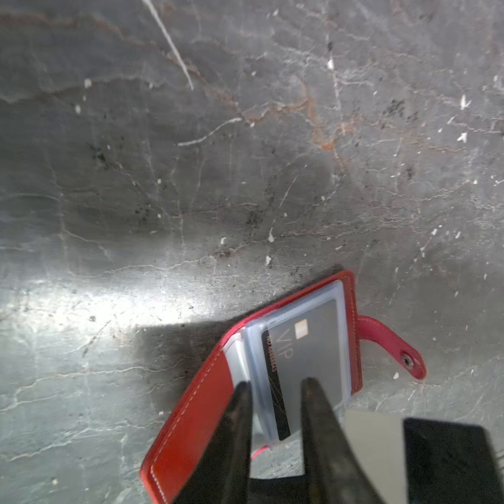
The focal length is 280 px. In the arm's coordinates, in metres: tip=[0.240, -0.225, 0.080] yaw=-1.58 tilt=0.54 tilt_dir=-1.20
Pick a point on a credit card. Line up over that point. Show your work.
Credit card: pixel (311, 345)
Going straight down, the gripper lands at: (211, 305)
Error right in the picture ≈ 0.060 m
Error up in the picture ≈ -0.036 m
Picture right, in the arm's axes = (cos(yaw), sin(yaw)) = (cos(-1.58), sin(-1.58)) = (-0.009, -1.000)
Picture up, in the arm's axes = (-sin(yaw), cos(yaw)) = (1.000, -0.009)
Move = error right · picture right + error up · picture up = 0.060 · (-0.009, -1.000) + (-0.036) · (1.000, -0.009) = (-0.037, -0.060) m
Goal = tip + move = (0.240, -0.225) + (-0.037, -0.060) = (0.203, -0.285) m
Length of the move = √((-0.037)² + (-0.060)²) = 0.070 m
Lined up before the move (within 0.02 m)? 0.070 ≥ 0.02, so no
